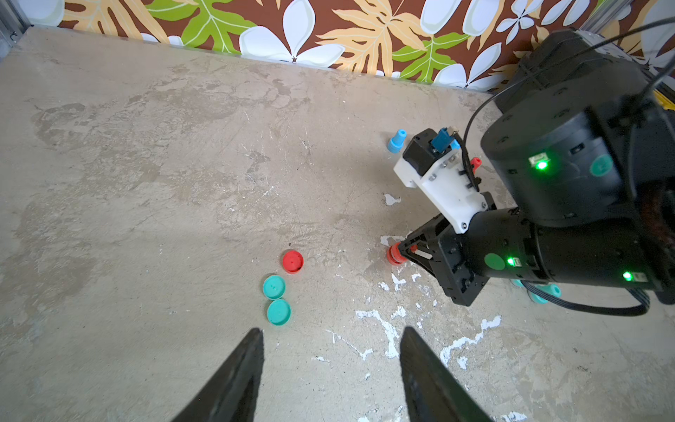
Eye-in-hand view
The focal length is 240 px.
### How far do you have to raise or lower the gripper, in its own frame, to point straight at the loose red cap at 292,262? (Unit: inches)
You'd move 4.1 in down.

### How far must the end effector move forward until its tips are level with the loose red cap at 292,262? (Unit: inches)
It's 6.9 in.

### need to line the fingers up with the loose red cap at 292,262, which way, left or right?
Left, no doubt.

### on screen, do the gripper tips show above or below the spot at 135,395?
The gripper tips appear above the spot at 135,395 in the photo.

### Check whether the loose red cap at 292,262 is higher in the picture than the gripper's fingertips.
Yes.

